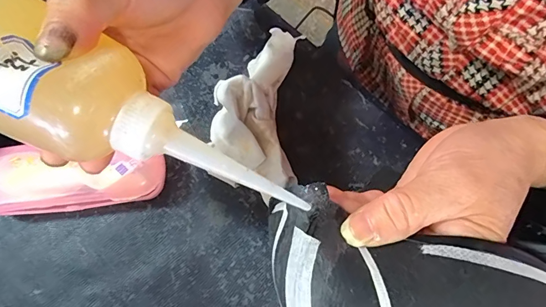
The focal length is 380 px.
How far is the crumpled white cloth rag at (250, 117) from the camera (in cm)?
32.5
